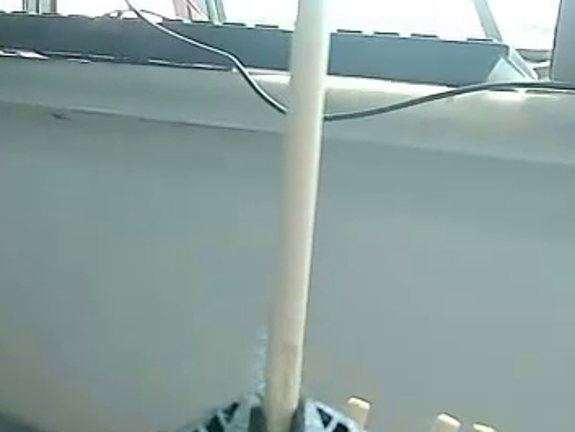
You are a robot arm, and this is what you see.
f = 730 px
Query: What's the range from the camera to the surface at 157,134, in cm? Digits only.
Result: 48.4
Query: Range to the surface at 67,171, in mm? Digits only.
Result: 534
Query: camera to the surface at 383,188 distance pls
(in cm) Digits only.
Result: 40.1
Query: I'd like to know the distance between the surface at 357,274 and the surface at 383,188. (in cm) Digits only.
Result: 5.3
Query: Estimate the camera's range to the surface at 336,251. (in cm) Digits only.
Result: 42.4
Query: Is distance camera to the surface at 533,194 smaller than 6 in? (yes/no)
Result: No
